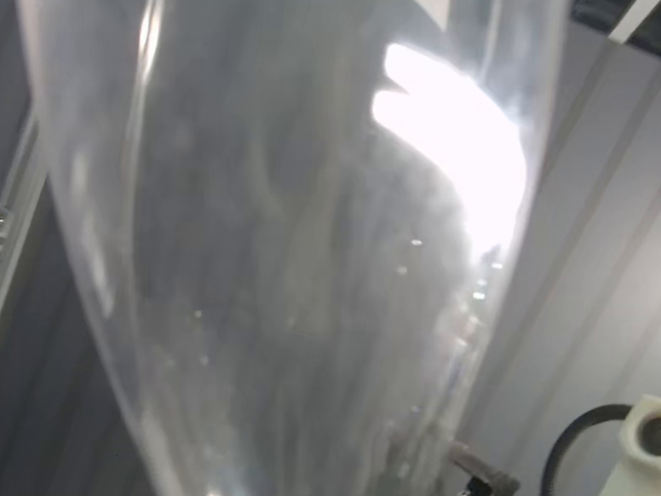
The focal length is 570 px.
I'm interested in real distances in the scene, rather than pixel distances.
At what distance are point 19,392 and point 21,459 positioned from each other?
89mm

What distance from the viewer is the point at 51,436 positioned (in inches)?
28.35

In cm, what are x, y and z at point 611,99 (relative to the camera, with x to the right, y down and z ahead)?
(28.2, -13.3, 64.2)

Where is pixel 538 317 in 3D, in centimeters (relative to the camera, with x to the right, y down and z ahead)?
(22.4, 7.6, 64.1)

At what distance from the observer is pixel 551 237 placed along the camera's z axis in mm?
643

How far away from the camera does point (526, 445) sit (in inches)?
25.04

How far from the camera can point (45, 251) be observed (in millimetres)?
733

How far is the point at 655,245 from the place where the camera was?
62.9 centimetres

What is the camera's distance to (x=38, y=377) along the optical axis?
0.73 meters

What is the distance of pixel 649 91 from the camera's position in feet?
2.09

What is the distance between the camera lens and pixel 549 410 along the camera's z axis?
25.00 inches

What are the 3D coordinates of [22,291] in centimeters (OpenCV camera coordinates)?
(-41.3, 5.7, 73.6)

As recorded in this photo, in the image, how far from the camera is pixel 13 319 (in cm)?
73.6
